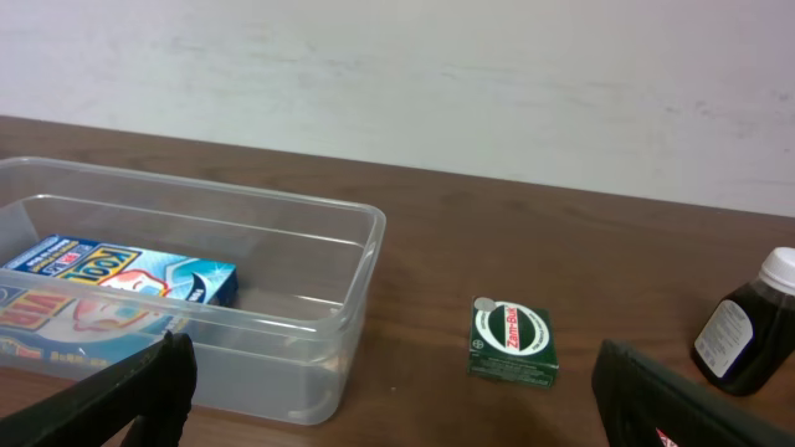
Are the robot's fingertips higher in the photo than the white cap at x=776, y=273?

No.

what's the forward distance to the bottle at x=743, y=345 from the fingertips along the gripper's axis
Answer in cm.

Approx. 15.1 centimeters.

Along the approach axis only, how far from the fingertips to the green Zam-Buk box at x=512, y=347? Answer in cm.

Approx. 15.6 centimeters.

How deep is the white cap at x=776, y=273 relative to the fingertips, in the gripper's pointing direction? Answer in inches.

Approx. 6.2 inches.

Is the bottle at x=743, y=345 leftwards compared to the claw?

No.

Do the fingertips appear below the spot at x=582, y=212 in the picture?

Yes.

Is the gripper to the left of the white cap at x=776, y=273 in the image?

Yes.

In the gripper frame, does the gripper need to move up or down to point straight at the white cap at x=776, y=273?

Down.

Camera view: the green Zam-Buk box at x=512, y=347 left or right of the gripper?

Right.

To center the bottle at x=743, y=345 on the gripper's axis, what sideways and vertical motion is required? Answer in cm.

24.7 centimeters right, 12.7 centimeters down.

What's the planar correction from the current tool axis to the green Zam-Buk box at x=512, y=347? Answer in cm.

8.5 centimeters right, 13.2 centimeters down.

